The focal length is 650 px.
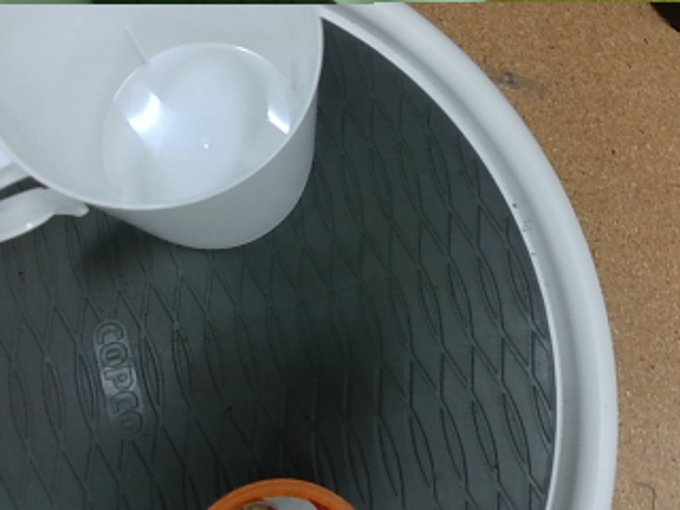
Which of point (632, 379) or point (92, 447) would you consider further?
point (632, 379)

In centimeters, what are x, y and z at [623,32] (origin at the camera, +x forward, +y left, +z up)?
(42.4, -17.7, 14.3)

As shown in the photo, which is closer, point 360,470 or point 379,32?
point 360,470

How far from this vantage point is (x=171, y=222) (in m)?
0.15

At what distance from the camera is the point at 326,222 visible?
21.3cm

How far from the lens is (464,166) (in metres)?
0.22

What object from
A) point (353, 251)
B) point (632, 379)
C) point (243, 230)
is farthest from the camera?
point (632, 379)

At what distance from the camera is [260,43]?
19.7 centimetres

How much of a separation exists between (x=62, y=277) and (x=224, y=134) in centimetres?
6.7

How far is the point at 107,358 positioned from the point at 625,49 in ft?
1.22

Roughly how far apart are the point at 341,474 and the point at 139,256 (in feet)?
0.30

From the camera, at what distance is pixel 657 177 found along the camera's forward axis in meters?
0.41

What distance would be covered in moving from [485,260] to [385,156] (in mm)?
48

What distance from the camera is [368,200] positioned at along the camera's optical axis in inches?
8.47

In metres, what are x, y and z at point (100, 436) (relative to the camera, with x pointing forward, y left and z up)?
(0.197, 0.075, -0.055)

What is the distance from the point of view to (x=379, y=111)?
220 millimetres

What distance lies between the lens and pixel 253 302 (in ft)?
0.68

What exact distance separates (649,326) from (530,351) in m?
0.22

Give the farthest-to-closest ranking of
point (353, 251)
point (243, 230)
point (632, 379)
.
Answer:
point (632, 379) → point (353, 251) → point (243, 230)

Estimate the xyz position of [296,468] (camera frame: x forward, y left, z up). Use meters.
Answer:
(0.198, 0.016, -0.065)

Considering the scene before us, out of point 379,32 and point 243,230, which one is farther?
point 379,32

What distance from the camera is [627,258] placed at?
398 mm
